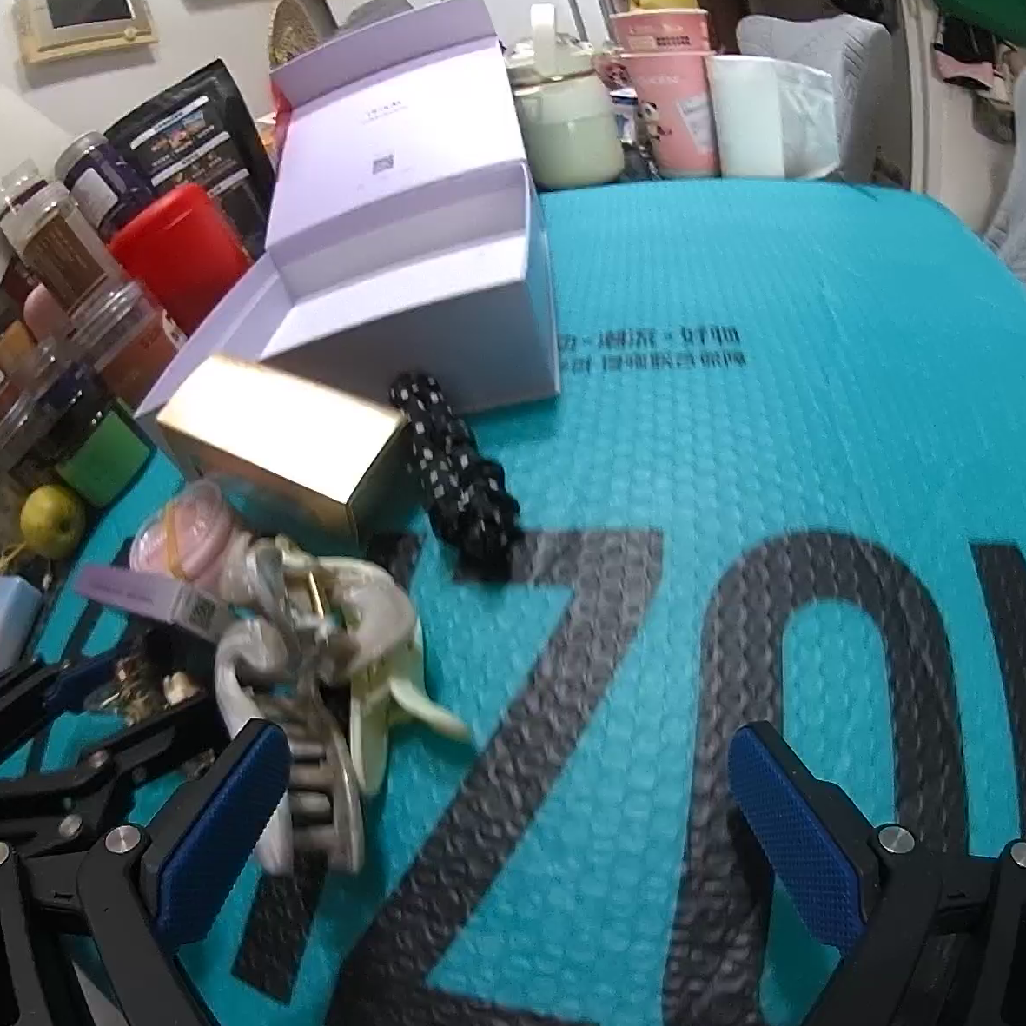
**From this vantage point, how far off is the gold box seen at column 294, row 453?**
Around 18.1 centimeters.

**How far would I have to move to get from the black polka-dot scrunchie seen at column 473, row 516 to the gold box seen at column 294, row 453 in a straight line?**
That's roughly 7.2 centimeters.

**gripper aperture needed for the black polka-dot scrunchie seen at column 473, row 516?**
About 2.5 centimeters, judging by the image.

